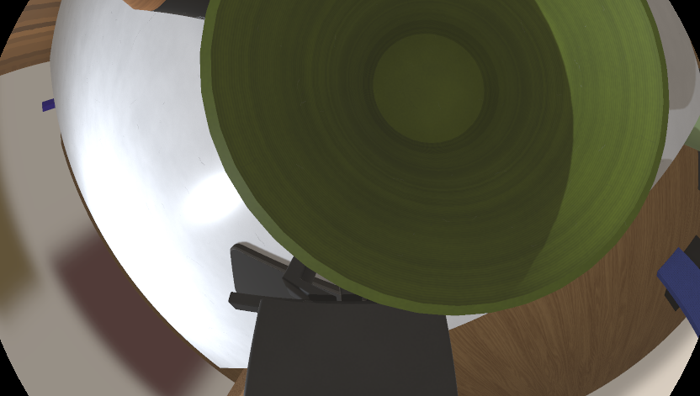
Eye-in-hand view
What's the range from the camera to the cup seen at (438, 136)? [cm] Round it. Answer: 11
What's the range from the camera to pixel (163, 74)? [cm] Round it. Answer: 14
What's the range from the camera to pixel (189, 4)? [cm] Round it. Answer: 7
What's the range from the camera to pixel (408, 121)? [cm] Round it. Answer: 11
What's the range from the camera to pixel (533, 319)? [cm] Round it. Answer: 85
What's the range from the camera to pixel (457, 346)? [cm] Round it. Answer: 104
